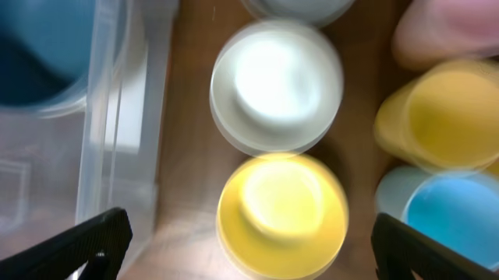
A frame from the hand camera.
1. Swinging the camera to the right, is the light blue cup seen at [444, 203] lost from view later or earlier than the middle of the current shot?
later
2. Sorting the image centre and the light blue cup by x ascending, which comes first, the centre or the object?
the centre
